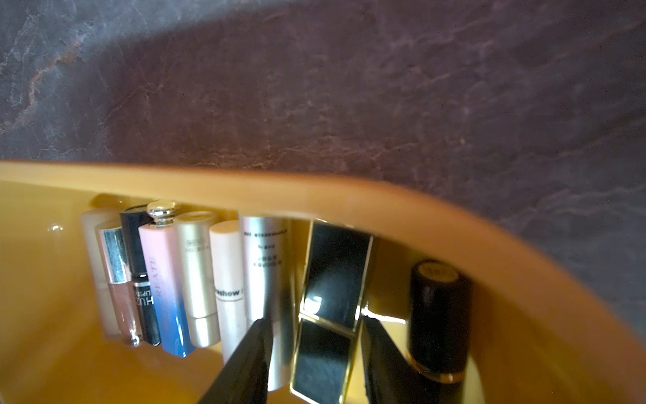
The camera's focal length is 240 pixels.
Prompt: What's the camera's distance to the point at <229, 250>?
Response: That's 105 millimeters.

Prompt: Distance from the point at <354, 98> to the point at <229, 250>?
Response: It comes to 80 millimeters.

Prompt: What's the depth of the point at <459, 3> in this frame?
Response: It's about 76 millimeters away.

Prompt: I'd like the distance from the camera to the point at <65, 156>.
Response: 170 millimeters, roughly.

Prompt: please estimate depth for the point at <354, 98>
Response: It's about 93 millimeters away.

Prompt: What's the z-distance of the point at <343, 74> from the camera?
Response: Roughly 92 millimeters.

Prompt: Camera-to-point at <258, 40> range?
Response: 100 millimeters or so.

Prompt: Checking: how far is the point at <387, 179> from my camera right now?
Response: Approximately 95 millimeters.

